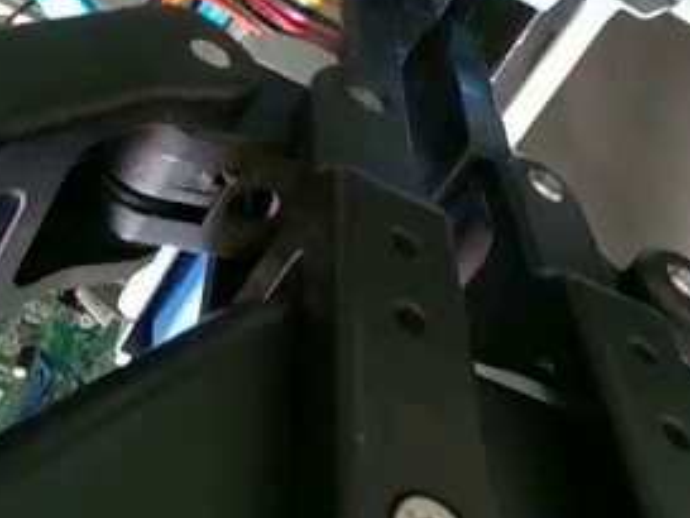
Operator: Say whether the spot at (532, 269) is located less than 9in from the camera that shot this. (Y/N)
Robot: Y
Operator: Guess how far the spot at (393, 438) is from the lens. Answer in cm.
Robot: Close to 7.4cm.
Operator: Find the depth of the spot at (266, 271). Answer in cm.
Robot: Depth: 10.4cm.
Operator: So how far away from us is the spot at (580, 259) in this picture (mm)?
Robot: Somewhere near 114mm.
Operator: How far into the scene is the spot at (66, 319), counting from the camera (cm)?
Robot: Depth: 35.5cm.
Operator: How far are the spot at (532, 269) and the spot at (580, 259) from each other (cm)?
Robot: approx 0.8cm
